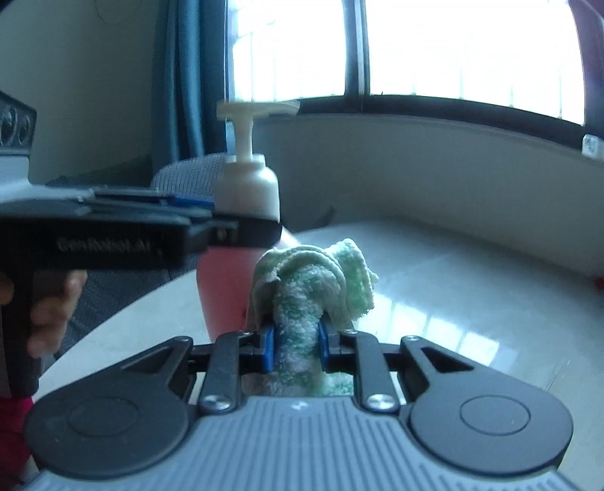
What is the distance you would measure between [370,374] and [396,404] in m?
0.014

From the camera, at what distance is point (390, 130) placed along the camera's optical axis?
680 millimetres

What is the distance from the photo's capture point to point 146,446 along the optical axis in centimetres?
4.4

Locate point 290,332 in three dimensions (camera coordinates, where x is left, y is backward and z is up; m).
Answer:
(0.007, -0.109, -0.028)

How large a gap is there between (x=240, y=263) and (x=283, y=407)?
102 mm

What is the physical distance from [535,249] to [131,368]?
30.28 inches

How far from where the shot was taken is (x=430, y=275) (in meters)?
0.457

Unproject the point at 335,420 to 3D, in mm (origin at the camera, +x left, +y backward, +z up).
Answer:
(-7, -57, -36)

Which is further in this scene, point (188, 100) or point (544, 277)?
point (188, 100)

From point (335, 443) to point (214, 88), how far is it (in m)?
1.421

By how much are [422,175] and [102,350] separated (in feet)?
2.522

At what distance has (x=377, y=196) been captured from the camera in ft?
2.571

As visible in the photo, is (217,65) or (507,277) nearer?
(507,277)

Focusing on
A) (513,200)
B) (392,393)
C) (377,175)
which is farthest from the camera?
(377,175)

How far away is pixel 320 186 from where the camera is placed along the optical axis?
911 mm

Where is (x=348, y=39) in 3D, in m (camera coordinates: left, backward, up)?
(-0.151, -0.791, 0.820)

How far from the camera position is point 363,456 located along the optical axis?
0.047m

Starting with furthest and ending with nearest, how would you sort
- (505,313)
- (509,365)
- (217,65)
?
(217,65), (505,313), (509,365)

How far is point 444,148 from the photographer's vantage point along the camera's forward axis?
0.605 m

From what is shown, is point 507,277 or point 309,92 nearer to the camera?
point 507,277

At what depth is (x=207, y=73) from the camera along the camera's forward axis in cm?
106.0

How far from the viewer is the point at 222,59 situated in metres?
1.029

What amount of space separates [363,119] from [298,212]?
42.5 centimetres
